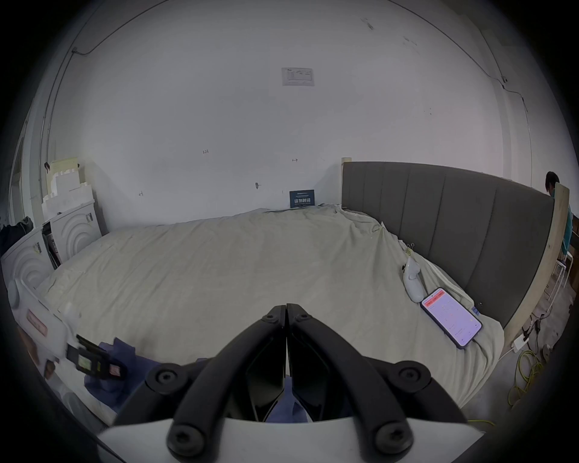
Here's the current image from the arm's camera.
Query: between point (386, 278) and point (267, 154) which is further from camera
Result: point (267, 154)
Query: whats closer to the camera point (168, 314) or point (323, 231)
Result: point (168, 314)
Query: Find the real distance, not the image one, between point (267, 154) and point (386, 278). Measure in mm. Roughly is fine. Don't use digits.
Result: one thousand sixteen millimetres
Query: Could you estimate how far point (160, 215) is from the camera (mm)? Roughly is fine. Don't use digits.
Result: one thousand one hundred two millimetres
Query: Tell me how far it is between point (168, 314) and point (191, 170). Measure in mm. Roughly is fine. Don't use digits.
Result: one thousand thirty-three millimetres
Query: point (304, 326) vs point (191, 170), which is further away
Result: point (191, 170)
